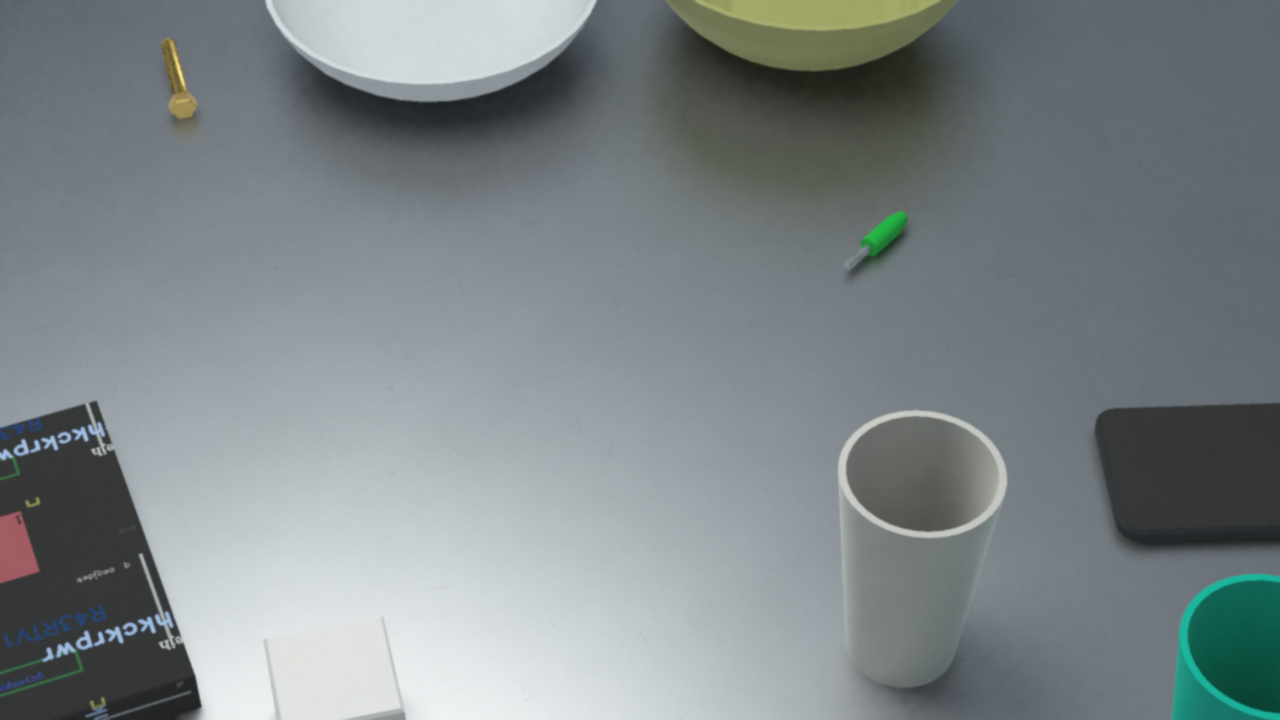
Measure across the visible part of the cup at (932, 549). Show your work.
True span ≈ 5.8 cm
Endpoints: (842, 549), (986, 549)
Span in the image = 986 - 842 = 144 px
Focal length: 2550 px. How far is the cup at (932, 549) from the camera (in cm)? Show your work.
Depth = focal length * true span / span in the image = 2550 * 5.8 / 144 = 102.7 cm
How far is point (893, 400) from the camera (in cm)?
119.1
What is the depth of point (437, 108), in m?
1.332
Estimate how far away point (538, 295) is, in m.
1.238
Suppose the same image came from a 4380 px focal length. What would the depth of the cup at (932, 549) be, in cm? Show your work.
Depth = focal length * true span / span in the image = 4380 * 5.8 / 144 = 176.4 cm
